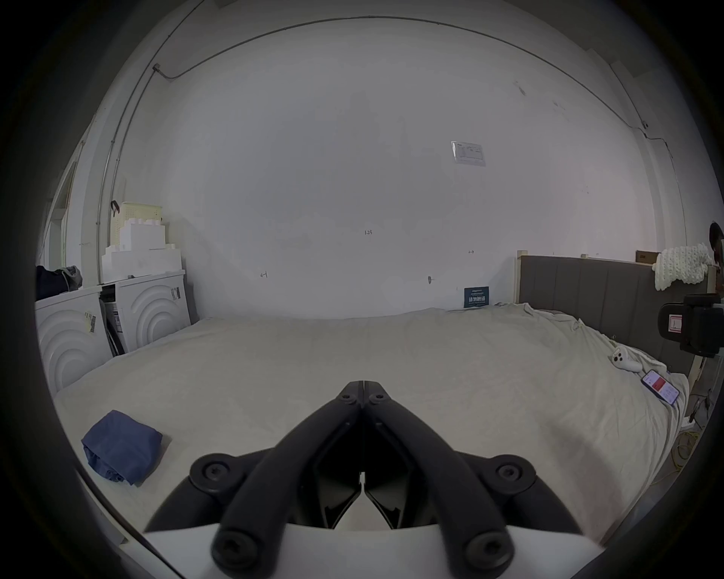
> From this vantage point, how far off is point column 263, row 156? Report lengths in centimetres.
107.5cm
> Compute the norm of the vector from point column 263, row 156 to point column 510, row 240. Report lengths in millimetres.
1651mm
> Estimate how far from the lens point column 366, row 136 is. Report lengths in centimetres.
105.3cm
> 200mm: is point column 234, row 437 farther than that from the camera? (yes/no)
Yes
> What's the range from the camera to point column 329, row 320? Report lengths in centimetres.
111.0cm
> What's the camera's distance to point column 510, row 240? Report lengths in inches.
44.7in
